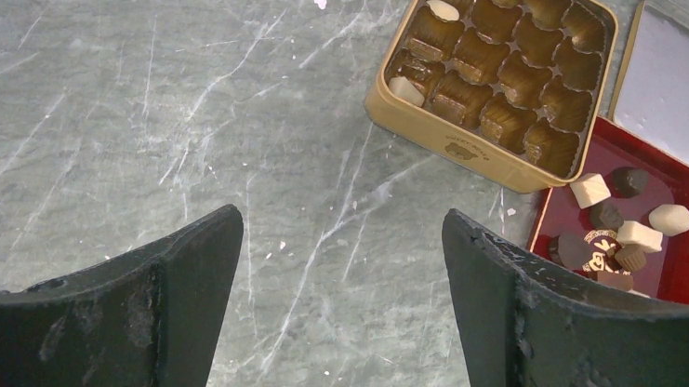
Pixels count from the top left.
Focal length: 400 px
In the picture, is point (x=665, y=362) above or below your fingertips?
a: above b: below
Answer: b
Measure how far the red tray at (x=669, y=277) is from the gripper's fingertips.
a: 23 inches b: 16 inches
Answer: b
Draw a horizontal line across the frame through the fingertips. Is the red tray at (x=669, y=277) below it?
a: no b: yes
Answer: b
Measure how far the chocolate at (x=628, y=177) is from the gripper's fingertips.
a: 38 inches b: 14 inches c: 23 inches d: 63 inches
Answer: b
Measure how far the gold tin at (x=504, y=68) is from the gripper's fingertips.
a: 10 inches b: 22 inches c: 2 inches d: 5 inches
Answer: a
